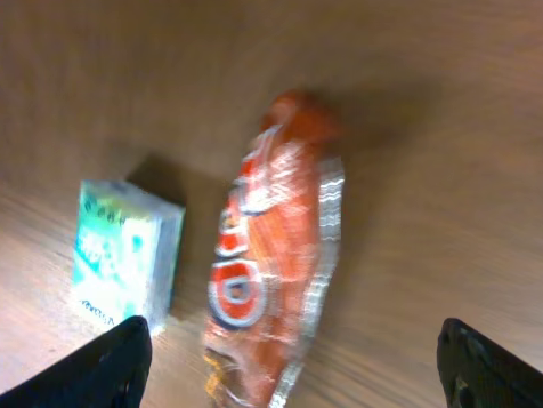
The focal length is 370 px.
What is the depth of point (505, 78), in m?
0.133
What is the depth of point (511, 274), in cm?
14.2
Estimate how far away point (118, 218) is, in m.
0.173
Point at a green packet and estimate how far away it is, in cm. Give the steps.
Pixel: (129, 221)
Endpoints: (74, 248), (174, 263)
Apparent span = √((174 − 74)² + (263 − 248)²) = 101 px
Actual span ≈ 5.1 cm
Depth = focal length × actual span / apparent span = 370 × 5.1 / 101 = 18.7 cm
